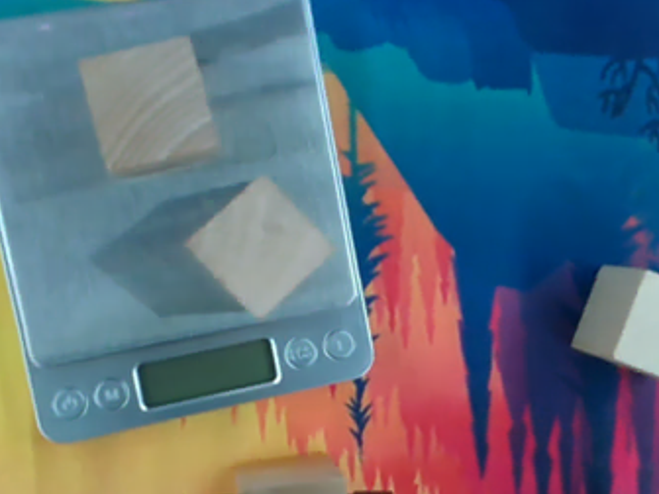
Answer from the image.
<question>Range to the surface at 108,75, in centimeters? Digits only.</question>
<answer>23.2</answer>
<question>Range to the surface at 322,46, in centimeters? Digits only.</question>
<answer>29.0</answer>
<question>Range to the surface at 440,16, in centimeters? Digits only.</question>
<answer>29.6</answer>
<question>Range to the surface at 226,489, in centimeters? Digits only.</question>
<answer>28.6</answer>
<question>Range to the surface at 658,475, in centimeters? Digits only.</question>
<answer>31.3</answer>
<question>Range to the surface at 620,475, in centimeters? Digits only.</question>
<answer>31.0</answer>
